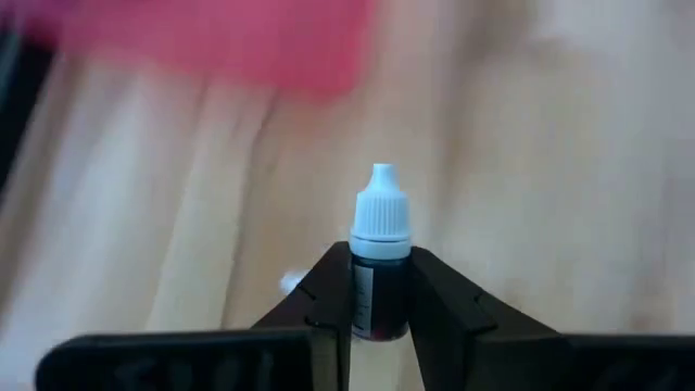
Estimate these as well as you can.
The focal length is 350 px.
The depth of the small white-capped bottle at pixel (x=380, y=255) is 9.2 centimeters.
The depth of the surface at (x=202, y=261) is 18.1 centimeters.
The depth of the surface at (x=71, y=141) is 19.0 centimeters.
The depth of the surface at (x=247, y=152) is 18.8 centimeters.
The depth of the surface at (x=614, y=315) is 17.6 centimeters.
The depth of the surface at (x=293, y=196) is 18.5 centimeters.
